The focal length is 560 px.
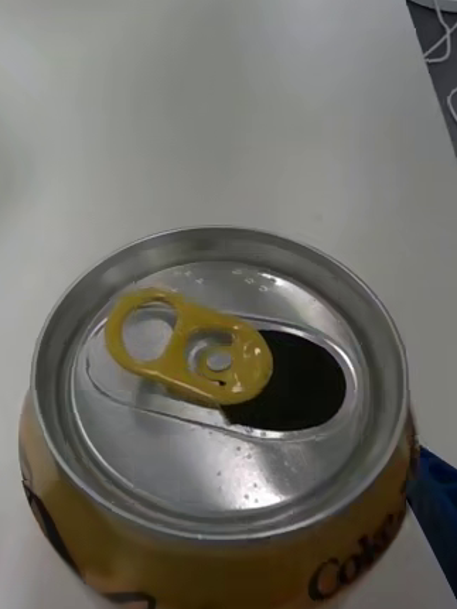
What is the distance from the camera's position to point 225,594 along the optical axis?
0.07 m

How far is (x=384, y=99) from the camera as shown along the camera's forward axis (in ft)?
1.22

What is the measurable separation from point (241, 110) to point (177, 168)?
0.07 meters

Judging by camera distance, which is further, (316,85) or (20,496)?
(316,85)

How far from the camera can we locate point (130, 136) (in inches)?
13.43

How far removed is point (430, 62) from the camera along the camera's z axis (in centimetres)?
195.8

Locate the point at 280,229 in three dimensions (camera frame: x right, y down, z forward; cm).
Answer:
(2.7, -3.9, 28.8)

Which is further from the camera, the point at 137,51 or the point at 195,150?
the point at 137,51

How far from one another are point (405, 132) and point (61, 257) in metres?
0.22

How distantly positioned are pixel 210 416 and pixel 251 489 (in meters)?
0.01

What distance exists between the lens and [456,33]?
210.3cm

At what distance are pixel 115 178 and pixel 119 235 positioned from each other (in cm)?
4.8

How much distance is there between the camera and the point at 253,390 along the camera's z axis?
80 mm

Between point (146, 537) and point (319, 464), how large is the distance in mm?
25

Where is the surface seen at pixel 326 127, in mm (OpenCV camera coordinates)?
(61, -110, 349)

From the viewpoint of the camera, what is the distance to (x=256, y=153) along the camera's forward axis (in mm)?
332

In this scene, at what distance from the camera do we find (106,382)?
0.08m

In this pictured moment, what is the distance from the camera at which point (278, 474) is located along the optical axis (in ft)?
0.24

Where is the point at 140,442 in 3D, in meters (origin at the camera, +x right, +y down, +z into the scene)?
(-0.012, 0.019, 0.077)

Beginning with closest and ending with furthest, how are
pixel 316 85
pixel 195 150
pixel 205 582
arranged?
1. pixel 205 582
2. pixel 195 150
3. pixel 316 85

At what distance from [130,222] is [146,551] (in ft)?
0.77

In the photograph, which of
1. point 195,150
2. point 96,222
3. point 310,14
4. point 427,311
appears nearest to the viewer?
point 427,311

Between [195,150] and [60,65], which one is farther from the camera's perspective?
[60,65]
